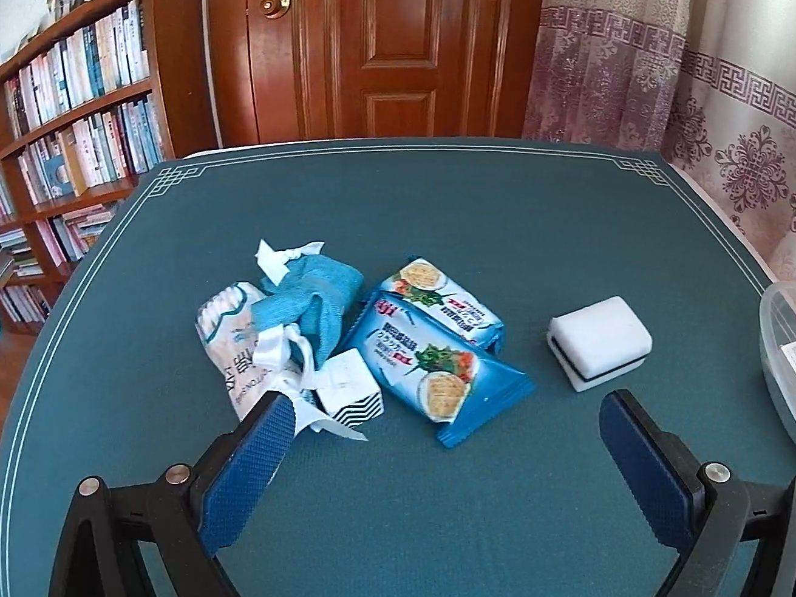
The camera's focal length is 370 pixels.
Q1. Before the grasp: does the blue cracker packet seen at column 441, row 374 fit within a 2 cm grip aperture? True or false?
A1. false

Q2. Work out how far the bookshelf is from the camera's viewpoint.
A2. about 58.2 cm

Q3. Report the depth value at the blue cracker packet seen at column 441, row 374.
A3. about 19.3 cm

